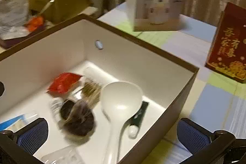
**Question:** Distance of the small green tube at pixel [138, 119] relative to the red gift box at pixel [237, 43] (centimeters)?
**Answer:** approx 26.8 cm

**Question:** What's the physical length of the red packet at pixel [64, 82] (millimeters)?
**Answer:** Estimated 55 mm.

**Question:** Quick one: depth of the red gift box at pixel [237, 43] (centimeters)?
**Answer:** The red gift box at pixel [237, 43] sits about 37.2 cm away.

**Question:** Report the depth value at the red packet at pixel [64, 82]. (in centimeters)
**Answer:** Depth: 37.9 cm.

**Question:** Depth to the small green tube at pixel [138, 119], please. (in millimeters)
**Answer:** I'd estimate 340 mm.

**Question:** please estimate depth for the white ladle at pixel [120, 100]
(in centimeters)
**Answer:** Estimated at 36.0 cm.

